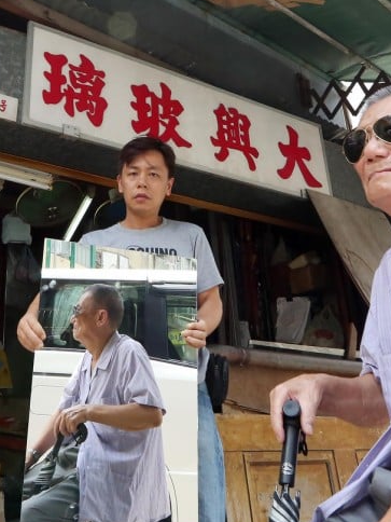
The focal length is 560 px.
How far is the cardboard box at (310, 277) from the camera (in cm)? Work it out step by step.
Edge pixels: (289, 279), (326, 279)
Real span ≈ 35.6 cm
Span in pixels = 326 − 289 = 37 px
Depth = focal length × real span ÷ span in pixels = 560 × 35.6 ÷ 37 = 538.8 cm
